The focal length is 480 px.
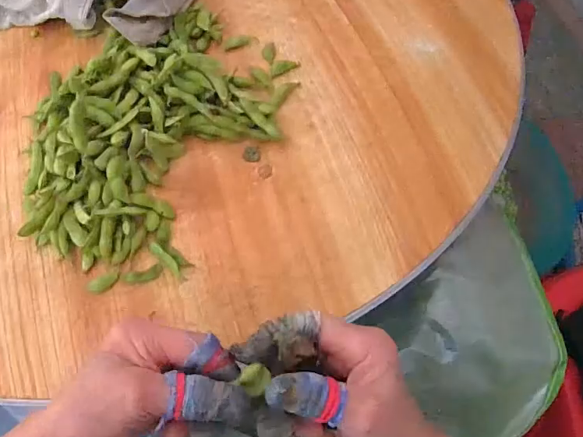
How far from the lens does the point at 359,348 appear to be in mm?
271

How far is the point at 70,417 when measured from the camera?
22.1 cm

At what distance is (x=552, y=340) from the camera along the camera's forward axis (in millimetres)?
436

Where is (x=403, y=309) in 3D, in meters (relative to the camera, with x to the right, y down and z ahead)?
(0.106, 0.080, 0.434)

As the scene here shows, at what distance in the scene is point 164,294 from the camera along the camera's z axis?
355 millimetres

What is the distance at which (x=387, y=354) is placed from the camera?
272mm

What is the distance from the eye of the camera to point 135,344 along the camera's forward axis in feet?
0.810

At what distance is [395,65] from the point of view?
47.8cm

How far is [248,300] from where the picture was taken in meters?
0.362

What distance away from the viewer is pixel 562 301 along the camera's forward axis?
0.633 m
